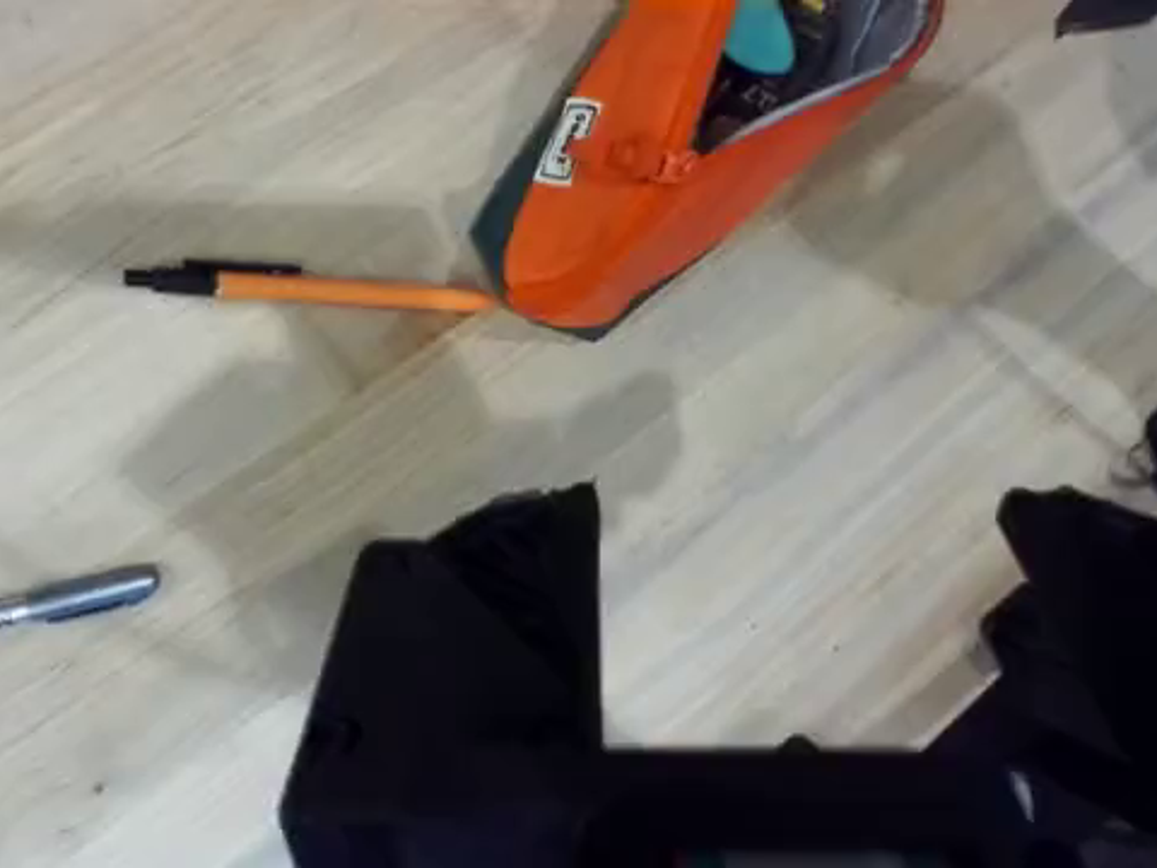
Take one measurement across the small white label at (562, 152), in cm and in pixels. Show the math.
Actual size ≈ 3.8 cm
Edge pixels: (550, 184), (584, 99)
Size in pixels = √((584 − 550)² + (184 − 99)²) = 92 px
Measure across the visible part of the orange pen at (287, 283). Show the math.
Actual size ≈ 14.2 cm
Edge pixels: (124, 274), (487, 294)
Size in pixels = √((487 − 124)² + (294 − 274)²) = 364 px
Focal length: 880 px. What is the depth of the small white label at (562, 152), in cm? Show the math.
Depth = focal length × actual size / size in pixels = 880 × 3.8 / 92 = 36.3 cm
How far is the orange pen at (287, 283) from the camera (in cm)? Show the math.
Depth = focal length × actual size / size in pixels = 880 × 14.2 / 364 = 34.3 cm
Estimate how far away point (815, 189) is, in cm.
45.0
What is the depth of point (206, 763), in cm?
37.3
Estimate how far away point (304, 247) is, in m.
0.365
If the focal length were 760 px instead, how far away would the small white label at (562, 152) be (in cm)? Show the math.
Depth = focal length × actual size / size in pixels = 760 × 3.8 / 92 = 31.4 cm
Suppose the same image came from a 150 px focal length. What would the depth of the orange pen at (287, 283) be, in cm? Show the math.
Depth = focal length × actual size / size in pixels = 150 × 14.2 / 364 = 5.9 cm
